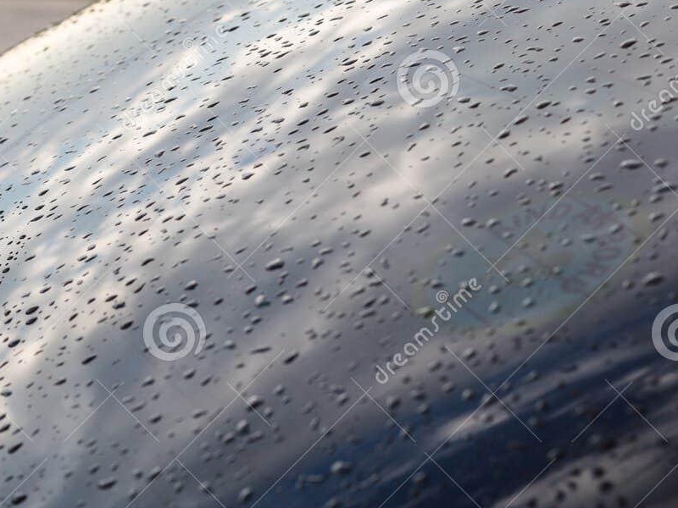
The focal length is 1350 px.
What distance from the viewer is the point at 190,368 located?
118 cm

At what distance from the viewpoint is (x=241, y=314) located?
121 centimetres

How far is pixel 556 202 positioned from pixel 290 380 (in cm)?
28

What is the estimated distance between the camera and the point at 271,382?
1145 mm

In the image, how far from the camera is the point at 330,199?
128 cm

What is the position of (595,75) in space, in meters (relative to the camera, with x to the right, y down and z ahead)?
(0.24, -0.17, 1.28)

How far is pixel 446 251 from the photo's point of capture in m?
1.19

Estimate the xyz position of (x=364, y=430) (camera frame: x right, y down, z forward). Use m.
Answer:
(0.02, 0.14, 1.09)

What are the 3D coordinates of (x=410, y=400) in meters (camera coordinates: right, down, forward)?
(0.06, 0.12, 1.10)

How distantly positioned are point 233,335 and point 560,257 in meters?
0.29

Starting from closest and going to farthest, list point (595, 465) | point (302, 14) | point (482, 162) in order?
point (595, 465), point (482, 162), point (302, 14)

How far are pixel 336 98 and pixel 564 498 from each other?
54 cm

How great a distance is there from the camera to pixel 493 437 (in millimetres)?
1066

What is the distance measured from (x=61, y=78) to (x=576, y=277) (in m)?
0.87

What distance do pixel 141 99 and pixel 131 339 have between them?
17.4 inches

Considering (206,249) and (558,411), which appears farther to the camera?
(206,249)

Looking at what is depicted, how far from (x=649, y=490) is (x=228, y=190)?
1.73 ft

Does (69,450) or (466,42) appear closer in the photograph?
(69,450)

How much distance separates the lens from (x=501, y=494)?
1037mm

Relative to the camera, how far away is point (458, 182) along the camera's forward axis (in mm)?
1234

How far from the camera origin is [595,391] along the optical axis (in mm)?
1071

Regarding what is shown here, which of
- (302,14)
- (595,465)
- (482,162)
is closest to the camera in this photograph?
(595,465)

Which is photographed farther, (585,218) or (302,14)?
(302,14)
